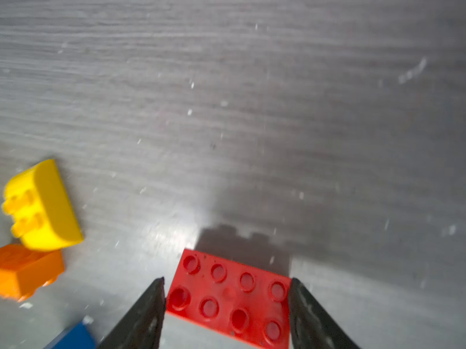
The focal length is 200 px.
The orange brick located at column 7, row 273 left of the gripper? (yes/no)
Yes.
Along the line the hand is pointing, how far ahead of the fingertips does the orange brick located at column 7, row 273 lie (mm)?
29 millimeters.
